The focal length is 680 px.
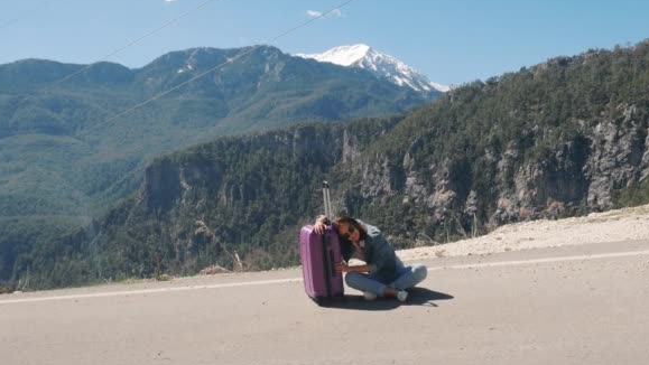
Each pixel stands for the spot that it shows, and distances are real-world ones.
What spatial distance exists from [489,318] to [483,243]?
14.8 ft

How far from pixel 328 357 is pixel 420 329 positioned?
2.92 feet

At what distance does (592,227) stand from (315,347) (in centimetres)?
622

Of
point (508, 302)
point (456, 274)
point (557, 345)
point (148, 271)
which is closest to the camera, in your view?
point (557, 345)

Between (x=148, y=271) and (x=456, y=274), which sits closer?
(x=456, y=274)

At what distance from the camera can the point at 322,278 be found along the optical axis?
21.1 ft

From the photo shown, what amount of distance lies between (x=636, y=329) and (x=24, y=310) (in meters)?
6.13

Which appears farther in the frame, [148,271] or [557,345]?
[148,271]

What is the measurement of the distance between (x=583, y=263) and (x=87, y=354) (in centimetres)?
506

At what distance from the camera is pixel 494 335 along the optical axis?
5197 millimetres

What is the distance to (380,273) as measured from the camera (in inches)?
262

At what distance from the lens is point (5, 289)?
981cm

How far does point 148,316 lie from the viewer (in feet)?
22.1

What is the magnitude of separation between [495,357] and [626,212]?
7641 mm

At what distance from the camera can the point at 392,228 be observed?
5094 centimetres

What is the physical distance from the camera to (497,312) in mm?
5763

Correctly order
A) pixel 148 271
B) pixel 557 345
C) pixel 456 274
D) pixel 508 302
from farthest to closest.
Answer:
1. pixel 148 271
2. pixel 456 274
3. pixel 508 302
4. pixel 557 345

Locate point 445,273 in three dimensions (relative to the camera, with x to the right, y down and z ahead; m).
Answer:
(1.34, 1.01, 7.58)

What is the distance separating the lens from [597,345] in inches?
190

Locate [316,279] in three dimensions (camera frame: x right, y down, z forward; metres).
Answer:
(-0.07, 0.91, 6.41)

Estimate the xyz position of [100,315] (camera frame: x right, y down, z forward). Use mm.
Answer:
(-2294, 1359, 6973)

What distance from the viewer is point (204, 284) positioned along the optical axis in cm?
825
